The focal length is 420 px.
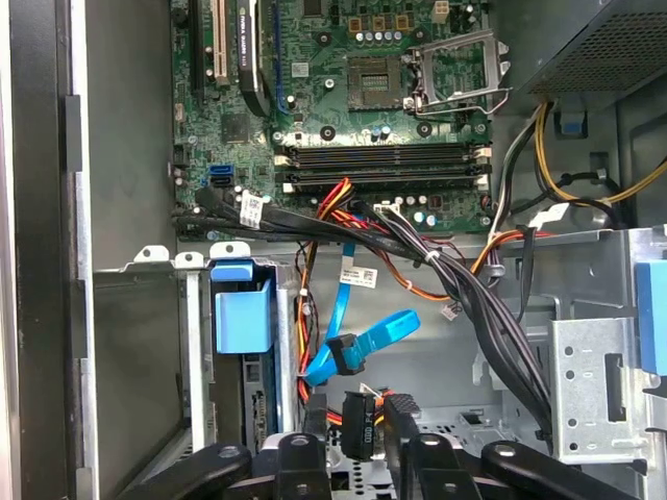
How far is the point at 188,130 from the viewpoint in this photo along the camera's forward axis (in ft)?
1.048

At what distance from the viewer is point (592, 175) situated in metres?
0.324

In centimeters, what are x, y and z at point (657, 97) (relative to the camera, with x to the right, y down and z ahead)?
(22.9, -11.0, 28.7)

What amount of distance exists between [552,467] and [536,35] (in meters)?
0.255

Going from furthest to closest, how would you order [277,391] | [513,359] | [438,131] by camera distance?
[438,131] > [513,359] > [277,391]

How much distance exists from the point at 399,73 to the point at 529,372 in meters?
0.233

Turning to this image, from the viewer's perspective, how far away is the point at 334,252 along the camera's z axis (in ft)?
1.079

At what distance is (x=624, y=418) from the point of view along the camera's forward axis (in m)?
0.171

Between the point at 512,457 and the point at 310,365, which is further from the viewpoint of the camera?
the point at 310,365

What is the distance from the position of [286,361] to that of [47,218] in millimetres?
114

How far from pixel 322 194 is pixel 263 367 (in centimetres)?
16.5

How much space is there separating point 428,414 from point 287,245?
0.576 feet

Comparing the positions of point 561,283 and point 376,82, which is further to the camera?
point 376,82

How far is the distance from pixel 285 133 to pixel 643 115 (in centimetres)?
26.8

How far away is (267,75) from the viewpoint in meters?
0.271

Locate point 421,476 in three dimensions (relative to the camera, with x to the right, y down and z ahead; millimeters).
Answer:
(21, 51, 94)

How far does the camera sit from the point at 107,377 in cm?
22.0

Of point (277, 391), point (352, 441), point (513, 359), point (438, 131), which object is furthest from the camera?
point (438, 131)

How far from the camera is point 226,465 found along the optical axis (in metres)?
0.099

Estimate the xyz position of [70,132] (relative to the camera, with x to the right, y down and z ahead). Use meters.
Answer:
(-0.106, -0.050, 0.167)

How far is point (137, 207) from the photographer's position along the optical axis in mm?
249

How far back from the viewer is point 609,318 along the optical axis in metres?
0.172
